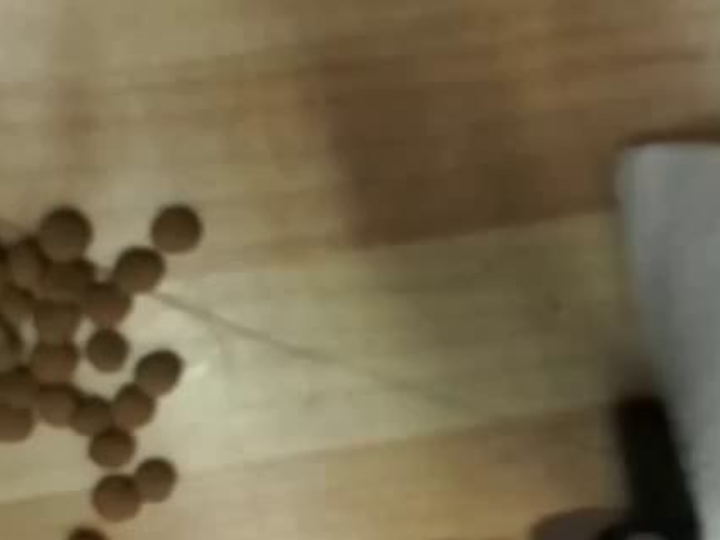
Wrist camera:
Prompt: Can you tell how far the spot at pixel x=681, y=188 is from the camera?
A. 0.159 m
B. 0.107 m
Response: A

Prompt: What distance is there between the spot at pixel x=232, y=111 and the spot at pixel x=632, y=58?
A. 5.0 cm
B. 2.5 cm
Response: A

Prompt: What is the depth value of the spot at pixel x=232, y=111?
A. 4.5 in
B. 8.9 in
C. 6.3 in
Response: C

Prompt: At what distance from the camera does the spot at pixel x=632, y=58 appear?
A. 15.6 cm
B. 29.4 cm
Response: A

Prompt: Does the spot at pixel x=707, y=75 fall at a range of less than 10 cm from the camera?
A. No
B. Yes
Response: A

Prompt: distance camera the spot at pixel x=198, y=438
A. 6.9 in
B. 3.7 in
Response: A

